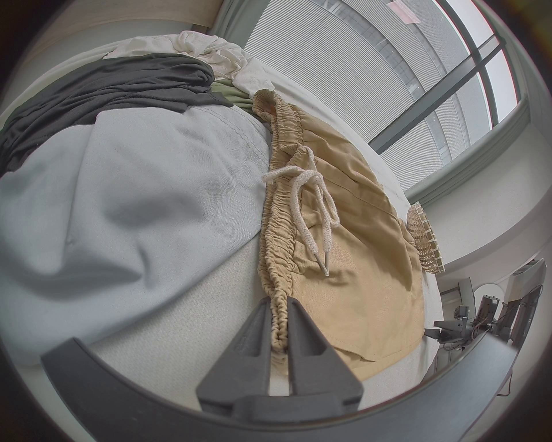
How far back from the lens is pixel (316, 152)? 16.0 centimeters
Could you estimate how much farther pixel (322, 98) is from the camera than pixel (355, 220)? 71.7 centimeters
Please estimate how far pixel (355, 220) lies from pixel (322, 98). 119.3 centimeters
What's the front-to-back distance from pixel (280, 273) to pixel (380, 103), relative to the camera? 75.2 centimeters
